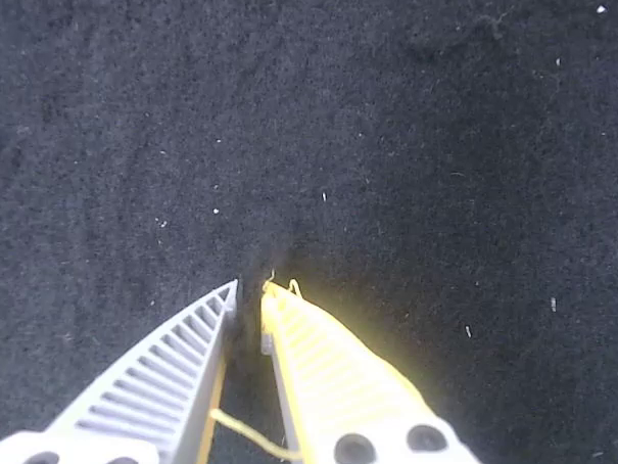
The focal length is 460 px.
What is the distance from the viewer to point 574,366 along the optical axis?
0.14m

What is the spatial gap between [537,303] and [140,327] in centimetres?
11.8

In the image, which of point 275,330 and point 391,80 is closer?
point 275,330

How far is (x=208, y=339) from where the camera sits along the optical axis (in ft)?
0.34

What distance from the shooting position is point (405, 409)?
0.08m

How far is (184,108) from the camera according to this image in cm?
13.7

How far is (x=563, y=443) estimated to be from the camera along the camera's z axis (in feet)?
0.47

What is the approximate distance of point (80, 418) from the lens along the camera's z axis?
78mm

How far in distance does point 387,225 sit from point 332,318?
0.03 m

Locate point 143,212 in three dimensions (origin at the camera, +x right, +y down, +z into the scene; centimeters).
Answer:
(-4.8, -0.6, 13.4)

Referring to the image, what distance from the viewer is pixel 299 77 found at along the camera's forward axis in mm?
141

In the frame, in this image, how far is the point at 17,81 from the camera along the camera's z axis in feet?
0.43

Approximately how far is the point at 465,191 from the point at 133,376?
0.11m

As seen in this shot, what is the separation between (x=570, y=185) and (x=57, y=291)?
0.16 m

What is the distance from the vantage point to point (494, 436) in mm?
141

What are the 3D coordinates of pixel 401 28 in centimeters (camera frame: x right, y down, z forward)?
(2.9, -6.3, 14.5)

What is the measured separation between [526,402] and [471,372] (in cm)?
1.9

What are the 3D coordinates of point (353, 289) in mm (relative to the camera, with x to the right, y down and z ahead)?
(13, 17, 139)

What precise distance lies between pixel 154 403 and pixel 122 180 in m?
0.07

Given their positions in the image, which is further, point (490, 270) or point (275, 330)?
point (490, 270)
